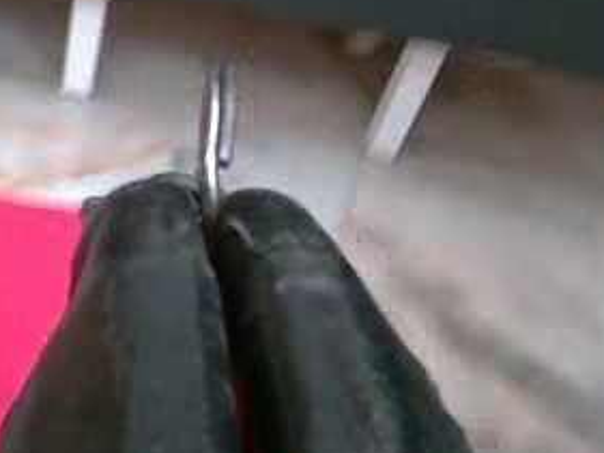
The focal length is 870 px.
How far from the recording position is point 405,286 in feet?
3.170

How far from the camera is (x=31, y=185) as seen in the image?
34.96 inches

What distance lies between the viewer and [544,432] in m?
0.889

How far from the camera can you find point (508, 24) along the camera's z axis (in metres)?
0.921

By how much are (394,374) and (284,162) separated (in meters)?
0.996

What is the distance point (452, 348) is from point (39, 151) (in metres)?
0.490

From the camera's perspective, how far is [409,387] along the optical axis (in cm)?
6.4

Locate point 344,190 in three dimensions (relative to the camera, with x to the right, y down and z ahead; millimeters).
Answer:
(47, -43, 1050)

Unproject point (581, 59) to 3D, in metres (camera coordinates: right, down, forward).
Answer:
(0.286, -0.176, 0.956)

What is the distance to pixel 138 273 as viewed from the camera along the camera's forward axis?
2.56 inches

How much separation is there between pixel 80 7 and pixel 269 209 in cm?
91.9

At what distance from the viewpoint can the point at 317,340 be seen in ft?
0.213

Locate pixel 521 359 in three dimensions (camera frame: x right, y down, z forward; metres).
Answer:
(0.221, 0.138, 0.944)

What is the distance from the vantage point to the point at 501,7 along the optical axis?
2.980ft

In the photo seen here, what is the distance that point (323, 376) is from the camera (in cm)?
6.2

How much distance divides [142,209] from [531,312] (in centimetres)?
96.6
